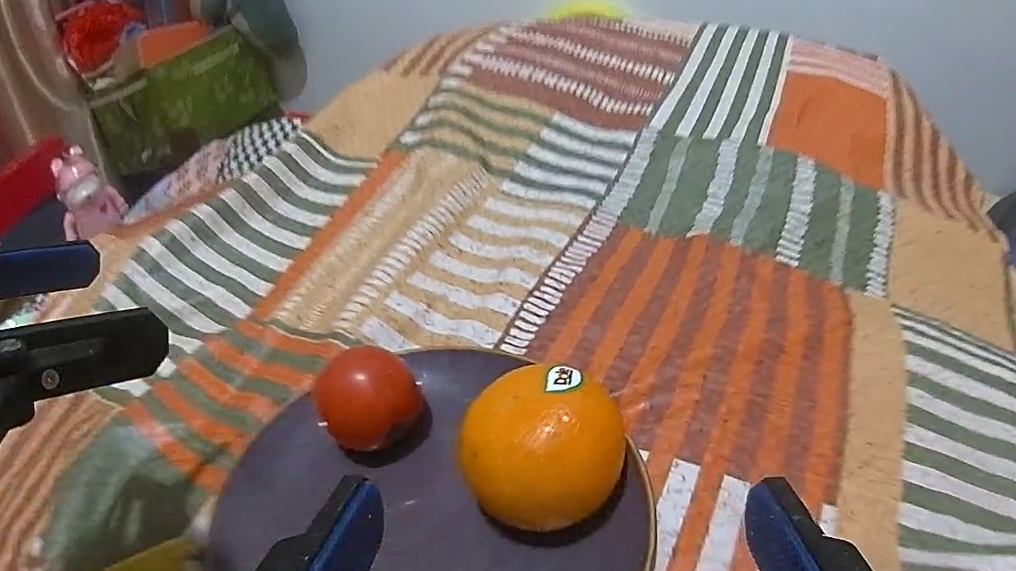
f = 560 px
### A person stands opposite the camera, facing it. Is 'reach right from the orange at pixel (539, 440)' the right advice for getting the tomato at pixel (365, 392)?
Yes

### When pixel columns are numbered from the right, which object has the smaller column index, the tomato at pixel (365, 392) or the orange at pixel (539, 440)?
The orange

